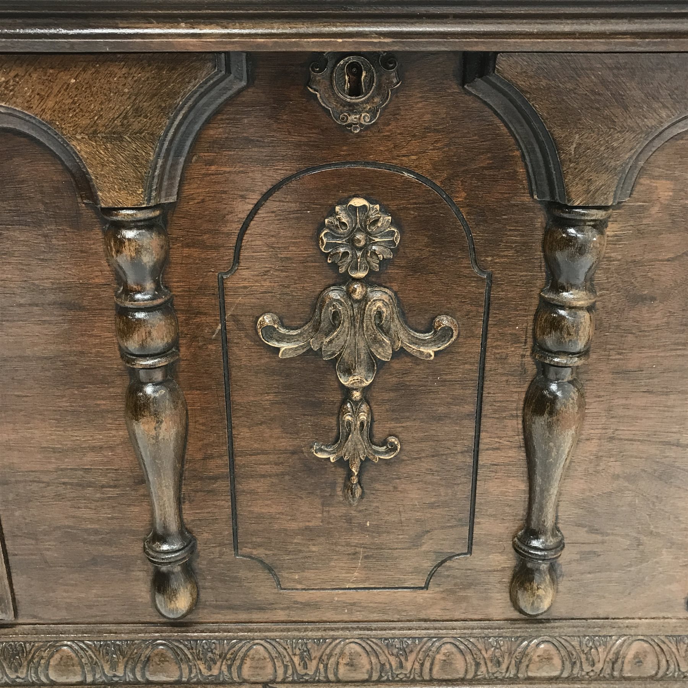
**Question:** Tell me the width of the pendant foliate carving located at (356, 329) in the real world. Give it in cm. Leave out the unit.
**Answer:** 11.5

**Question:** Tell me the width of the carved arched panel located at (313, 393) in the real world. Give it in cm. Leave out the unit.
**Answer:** 15.0

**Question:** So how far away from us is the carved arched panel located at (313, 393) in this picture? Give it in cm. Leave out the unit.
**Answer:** 63.9

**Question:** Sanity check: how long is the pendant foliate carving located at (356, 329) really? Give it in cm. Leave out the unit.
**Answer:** 17.4

